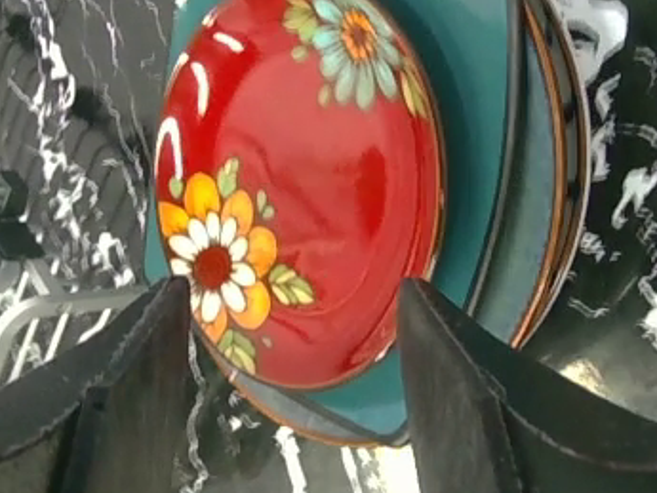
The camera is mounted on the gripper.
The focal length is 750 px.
Pixel 482,292 or pixel 130,198, which one's closer? Reply in plain English.
Answer:
Going with pixel 482,292.
Pixel 252,421 or pixel 162,335, which one's closer? Reply in plain English.
Answer:
Going with pixel 162,335.
Pixel 311,141 or pixel 143,387, which one's closer? Reply in plain English.
Answer:
Going with pixel 143,387.
